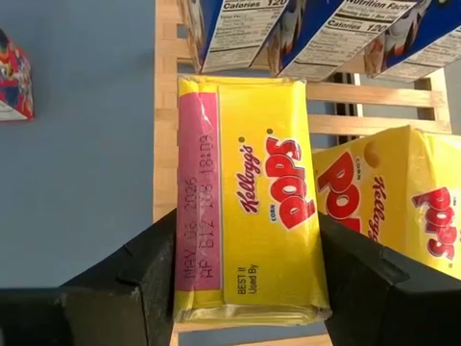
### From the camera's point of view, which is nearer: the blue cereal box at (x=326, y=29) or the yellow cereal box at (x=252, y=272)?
the yellow cereal box

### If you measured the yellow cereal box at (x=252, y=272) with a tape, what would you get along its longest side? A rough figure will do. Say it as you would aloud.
seven centimetres

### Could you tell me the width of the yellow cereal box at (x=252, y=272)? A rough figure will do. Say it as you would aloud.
four centimetres

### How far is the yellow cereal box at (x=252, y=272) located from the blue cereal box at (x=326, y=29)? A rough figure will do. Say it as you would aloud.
fifteen centimetres

